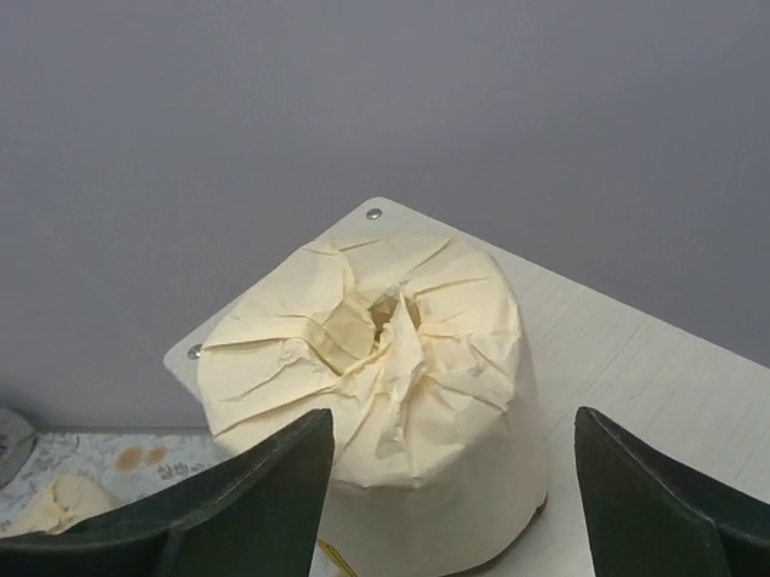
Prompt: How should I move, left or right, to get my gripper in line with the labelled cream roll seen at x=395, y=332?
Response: left

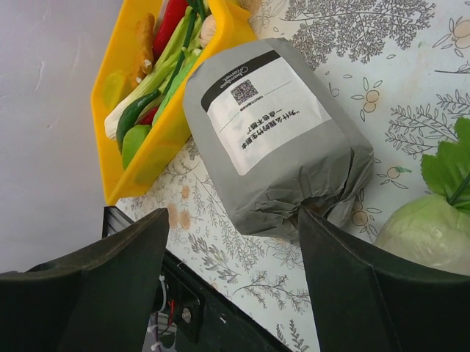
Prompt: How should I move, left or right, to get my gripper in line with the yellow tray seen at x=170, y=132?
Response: left

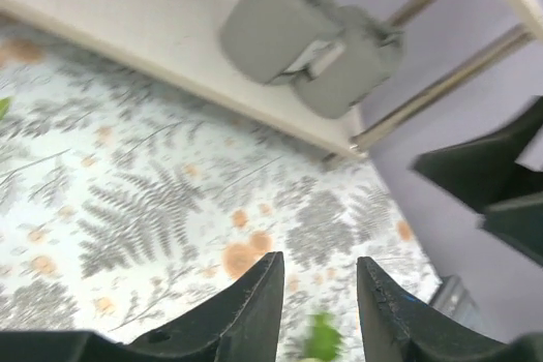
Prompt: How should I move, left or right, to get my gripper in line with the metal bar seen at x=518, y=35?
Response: right

